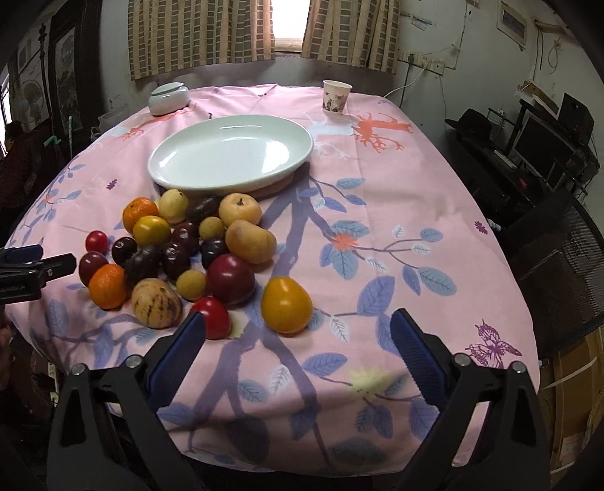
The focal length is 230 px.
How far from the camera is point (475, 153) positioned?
831 mm

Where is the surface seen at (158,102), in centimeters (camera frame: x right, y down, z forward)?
(-42.0, -43.4, 50.0)

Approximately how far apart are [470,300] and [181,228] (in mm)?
304

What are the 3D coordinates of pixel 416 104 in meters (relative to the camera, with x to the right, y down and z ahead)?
(0.672, -0.812, 1.012)

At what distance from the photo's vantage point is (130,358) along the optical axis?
0.201 ft

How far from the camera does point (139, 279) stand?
0.16m

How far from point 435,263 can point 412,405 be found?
14.9cm

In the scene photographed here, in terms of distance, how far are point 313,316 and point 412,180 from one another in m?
0.27

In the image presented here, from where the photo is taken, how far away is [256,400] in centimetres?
11.9

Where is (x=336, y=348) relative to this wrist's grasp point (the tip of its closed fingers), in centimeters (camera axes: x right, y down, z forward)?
(2.7, 3.9, 3.0)

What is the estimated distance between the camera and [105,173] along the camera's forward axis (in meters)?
0.32

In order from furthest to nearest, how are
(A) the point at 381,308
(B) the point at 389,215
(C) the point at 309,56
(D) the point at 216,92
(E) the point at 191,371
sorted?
(C) the point at 309,56 > (D) the point at 216,92 > (B) the point at 389,215 > (A) the point at 381,308 > (E) the point at 191,371

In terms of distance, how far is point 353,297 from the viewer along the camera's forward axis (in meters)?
0.19

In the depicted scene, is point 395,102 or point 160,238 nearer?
point 160,238

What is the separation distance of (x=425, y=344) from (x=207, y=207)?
225 mm

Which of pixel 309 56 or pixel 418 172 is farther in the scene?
pixel 309 56

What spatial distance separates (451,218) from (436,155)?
226 millimetres

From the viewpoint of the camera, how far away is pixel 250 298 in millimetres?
192

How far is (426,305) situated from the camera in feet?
0.61

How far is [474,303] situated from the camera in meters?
0.18

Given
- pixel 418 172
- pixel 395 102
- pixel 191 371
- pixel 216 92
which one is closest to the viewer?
pixel 191 371

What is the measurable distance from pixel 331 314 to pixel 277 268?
0.07 metres

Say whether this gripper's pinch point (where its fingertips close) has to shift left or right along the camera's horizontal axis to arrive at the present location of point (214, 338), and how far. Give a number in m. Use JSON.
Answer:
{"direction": "left", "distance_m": 0.063}

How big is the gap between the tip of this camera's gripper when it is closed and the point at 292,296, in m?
0.03

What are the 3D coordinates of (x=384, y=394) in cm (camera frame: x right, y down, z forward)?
(6.0, 10.2, 12.9)

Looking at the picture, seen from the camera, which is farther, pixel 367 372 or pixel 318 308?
pixel 318 308

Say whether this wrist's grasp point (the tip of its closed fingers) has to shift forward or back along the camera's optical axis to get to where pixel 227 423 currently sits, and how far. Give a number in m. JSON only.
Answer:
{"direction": "back", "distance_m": 0.022}
